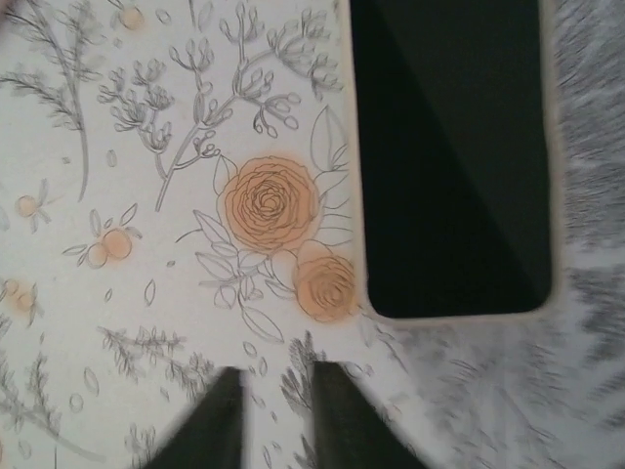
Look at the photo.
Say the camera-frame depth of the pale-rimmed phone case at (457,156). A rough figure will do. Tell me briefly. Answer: 16 centimetres.
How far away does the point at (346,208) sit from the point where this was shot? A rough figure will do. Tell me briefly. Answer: Looks like 17 centimetres.
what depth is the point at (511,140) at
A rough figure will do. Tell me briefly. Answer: Roughly 17 centimetres from the viewpoint.
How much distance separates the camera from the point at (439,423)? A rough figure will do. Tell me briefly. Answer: The depth is 17 centimetres.
